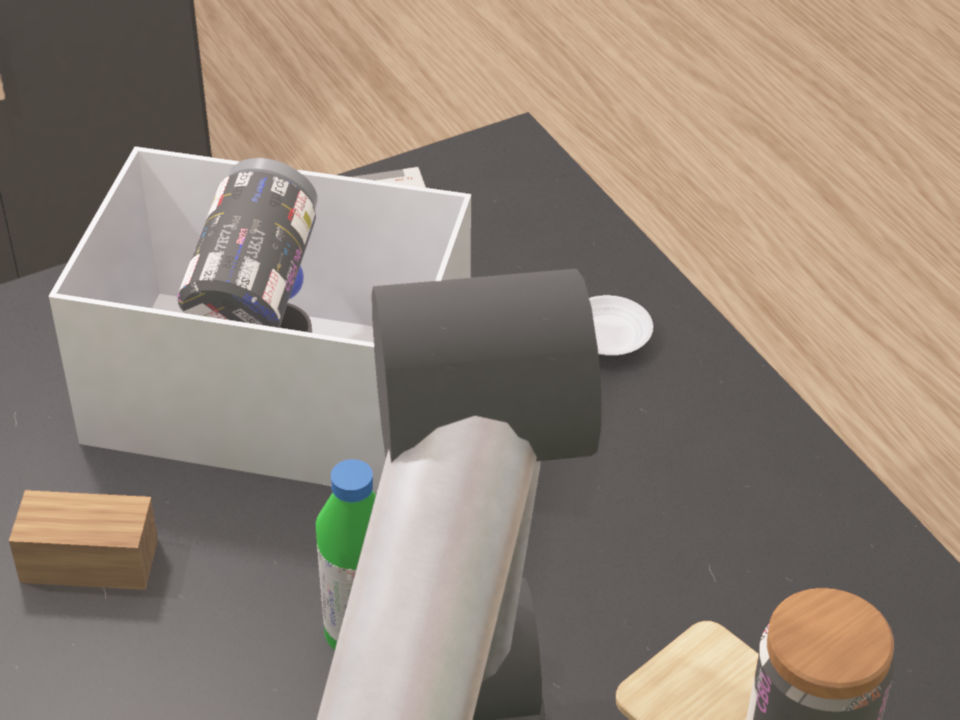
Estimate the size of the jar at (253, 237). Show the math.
True size ≈ 14.3 cm
Edge pixels: (225, 319), (279, 162)
Size in the image = sqrt((279 - 225)^2 + (319 - 162)^2) = 166 px
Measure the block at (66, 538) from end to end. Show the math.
True size ≈ 11.4 cm
Edge pixels: (10, 536), (156, 543)
Size in the image = sqrt((156 - 10)^2 + (543 - 536)^2) = 146 px
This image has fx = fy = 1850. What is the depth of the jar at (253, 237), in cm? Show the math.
Depth = focal length * true size / size in the image = 1850 * 14.3 / 166 = 159.4 cm
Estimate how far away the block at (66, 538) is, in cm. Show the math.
Depth = focal length * true size / size in the image = 1850 * 11.4 / 146 = 144.5 cm
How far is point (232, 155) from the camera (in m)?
3.238
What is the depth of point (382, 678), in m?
0.891
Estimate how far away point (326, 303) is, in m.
1.692
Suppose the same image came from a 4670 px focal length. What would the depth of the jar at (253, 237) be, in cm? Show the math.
Depth = focal length * true size / size in the image = 4670 * 14.3 / 166 = 402.3 cm
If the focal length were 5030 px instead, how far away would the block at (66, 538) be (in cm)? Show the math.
Depth = focal length * true size / size in the image = 5030 * 11.4 / 146 = 392.8 cm
